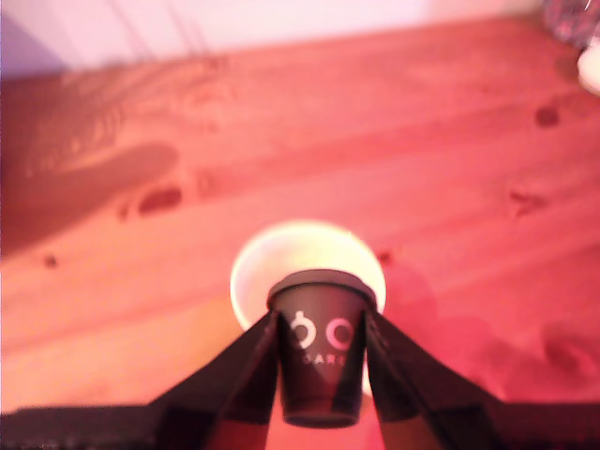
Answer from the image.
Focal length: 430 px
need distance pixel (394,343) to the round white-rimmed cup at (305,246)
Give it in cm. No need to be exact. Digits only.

15

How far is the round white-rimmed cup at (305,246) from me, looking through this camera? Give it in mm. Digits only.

258

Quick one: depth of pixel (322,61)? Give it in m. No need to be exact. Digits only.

0.51

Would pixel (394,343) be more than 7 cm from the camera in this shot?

Yes

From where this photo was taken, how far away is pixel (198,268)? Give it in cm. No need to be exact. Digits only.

32

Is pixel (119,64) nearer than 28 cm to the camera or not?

No

